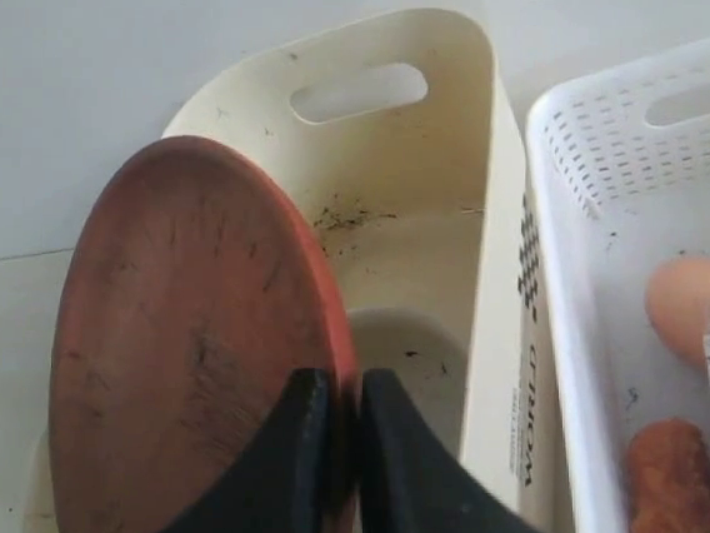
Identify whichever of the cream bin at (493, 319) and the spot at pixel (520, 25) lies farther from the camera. the spot at pixel (520, 25)
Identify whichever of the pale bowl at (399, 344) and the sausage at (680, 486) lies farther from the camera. the pale bowl
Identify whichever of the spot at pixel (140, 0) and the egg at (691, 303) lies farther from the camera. the spot at pixel (140, 0)
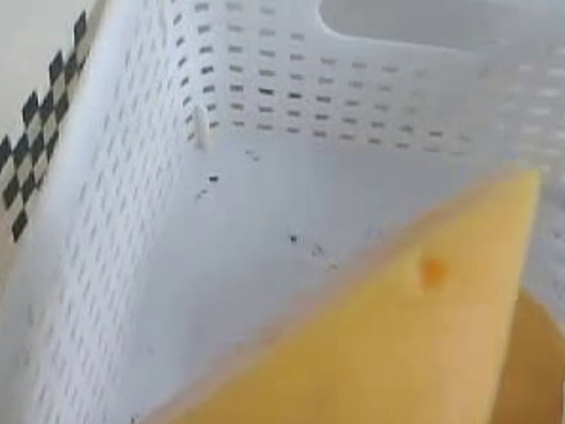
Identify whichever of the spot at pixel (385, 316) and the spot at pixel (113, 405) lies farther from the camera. the spot at pixel (113, 405)
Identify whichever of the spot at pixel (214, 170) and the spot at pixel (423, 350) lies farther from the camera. the spot at pixel (214, 170)
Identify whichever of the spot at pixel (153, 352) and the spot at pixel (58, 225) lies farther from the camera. the spot at pixel (153, 352)
